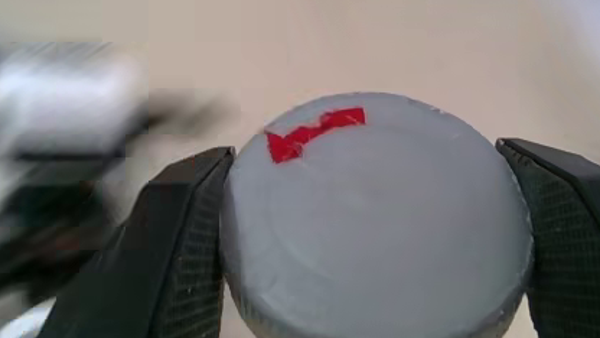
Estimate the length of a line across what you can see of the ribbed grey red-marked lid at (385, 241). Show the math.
Physical span: about 4.5 cm
Edges: (222, 241), (531, 241)
Apparent span = 531 - 222 = 309 px
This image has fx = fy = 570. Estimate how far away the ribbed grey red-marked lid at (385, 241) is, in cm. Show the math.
Depth = focal length * physical span / apparent span = 570 * 4.5 / 309 = 8.3 cm
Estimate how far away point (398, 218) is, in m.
0.082
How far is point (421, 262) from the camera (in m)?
0.078
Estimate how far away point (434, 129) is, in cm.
9.5
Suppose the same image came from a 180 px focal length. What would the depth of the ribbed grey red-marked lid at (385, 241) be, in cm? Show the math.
Depth = focal length * physical span / apparent span = 180 * 4.5 / 309 = 2.6 cm
